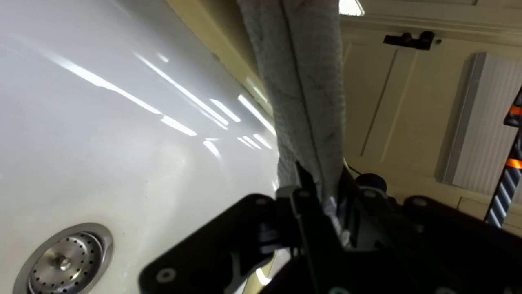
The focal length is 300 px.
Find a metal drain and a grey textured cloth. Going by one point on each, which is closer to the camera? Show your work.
Metal drain: pixel (64, 268), depth ≈ 34.7 cm
Grey textured cloth: pixel (303, 54), depth ≈ 13.3 cm
Comparison: 13.3 < 34.7
Closer to the camera: grey textured cloth
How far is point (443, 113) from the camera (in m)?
1.469
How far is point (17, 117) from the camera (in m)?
0.247
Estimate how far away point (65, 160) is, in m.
0.297
